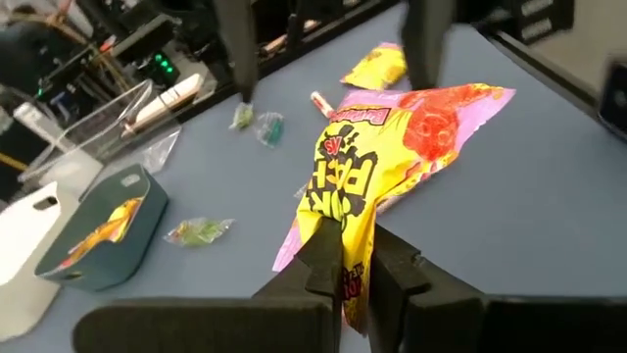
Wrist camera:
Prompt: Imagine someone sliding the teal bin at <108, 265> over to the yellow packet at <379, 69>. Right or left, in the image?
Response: right

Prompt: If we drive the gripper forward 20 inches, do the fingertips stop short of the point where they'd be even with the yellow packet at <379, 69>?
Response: no

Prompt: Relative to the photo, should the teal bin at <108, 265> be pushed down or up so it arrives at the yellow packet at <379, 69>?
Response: up

